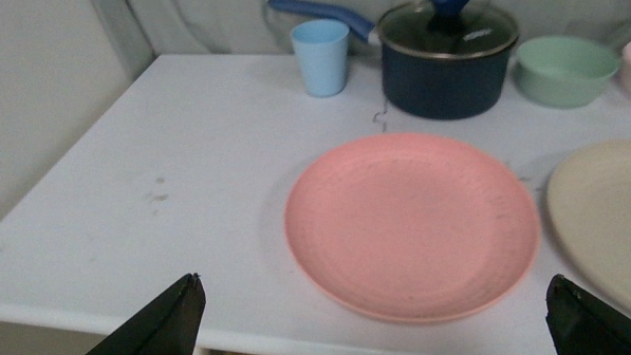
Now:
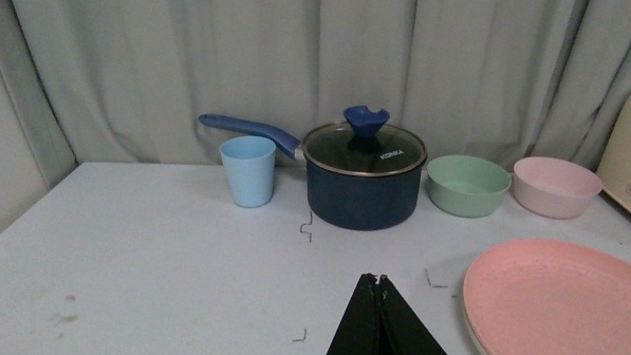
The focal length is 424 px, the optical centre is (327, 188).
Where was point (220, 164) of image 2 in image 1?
[291, 53]
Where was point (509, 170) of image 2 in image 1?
[618, 54]
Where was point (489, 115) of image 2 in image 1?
out of view
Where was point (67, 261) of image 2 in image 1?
[153, 148]
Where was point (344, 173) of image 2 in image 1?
[422, 56]
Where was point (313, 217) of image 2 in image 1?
[387, 106]
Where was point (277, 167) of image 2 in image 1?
[350, 55]
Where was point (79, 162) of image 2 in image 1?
[156, 54]
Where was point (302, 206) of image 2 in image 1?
[376, 95]
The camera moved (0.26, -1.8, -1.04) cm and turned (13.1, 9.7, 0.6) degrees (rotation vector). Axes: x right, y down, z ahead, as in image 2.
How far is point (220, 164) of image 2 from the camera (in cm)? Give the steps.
In image 1: (291, 53)
Lens distortion: small
Without the rotation = (291, 53) rotated by (-13.1, -9.7, -0.6) degrees = (219, 153)
Shift in y = 153 - 164 = -11 px
Pixels from centre = 153 - 188 = -35 px
Depth = (focal length · move down - pixels from centre · move ahead) / shift = (424 · (-1.8) - (-35) · (-1.04)) / (-11) = (-763.2 - 36.4) / (-11) = -799.6 / (-11) = 72.7 cm
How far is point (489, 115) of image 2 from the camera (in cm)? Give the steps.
In image 1: out of view, so can't triangulate
Depth by eye ≈ 65.1 cm
